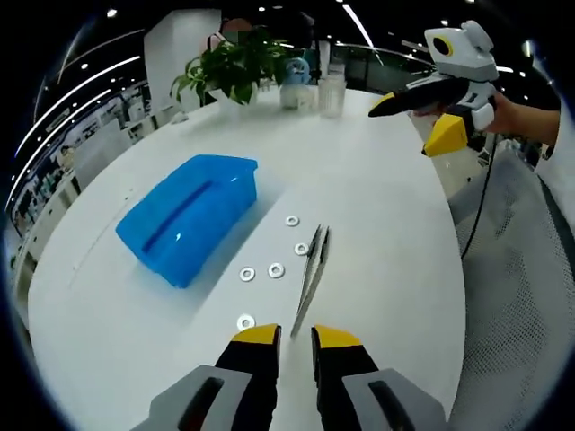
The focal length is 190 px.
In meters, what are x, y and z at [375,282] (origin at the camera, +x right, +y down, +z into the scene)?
(0.077, 0.049, 0.170)

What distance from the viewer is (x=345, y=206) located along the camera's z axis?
0.788 ft

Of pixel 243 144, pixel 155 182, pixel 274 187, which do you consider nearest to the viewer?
pixel 274 187

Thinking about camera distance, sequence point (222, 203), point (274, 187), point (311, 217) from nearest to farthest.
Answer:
point (222, 203), point (311, 217), point (274, 187)

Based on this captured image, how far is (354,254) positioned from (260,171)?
0.669 feet

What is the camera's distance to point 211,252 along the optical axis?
19.4 cm

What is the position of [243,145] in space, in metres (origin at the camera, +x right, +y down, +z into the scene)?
(-0.121, -0.193, 0.379)

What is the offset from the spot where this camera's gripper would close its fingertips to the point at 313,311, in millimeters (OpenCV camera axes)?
(10, 11, 40)

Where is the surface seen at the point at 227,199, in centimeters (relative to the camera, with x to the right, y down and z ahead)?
(-7.5, -3.4, 19.2)

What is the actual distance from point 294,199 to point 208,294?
0.158 metres

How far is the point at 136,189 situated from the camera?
0.301 metres

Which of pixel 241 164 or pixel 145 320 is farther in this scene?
pixel 241 164

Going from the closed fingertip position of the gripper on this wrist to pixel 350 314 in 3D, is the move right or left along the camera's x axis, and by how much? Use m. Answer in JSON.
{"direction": "right", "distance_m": 0.043}

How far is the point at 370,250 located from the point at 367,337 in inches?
3.68

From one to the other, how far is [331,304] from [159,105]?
2.829m

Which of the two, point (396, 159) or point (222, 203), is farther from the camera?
point (396, 159)

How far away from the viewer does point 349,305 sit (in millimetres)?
156

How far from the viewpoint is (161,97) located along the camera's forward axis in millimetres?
1515

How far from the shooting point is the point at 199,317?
148mm

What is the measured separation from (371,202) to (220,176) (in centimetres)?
22.1

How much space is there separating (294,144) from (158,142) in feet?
1.785

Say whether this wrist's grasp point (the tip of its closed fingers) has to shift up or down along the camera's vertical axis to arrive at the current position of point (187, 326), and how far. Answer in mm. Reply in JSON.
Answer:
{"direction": "down", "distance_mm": 31}

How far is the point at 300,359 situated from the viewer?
12.7 centimetres

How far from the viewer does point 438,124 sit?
10.1 centimetres

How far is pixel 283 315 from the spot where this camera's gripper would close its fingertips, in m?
0.043

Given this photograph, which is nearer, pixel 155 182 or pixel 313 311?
pixel 313 311

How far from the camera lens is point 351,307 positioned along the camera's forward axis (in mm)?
155
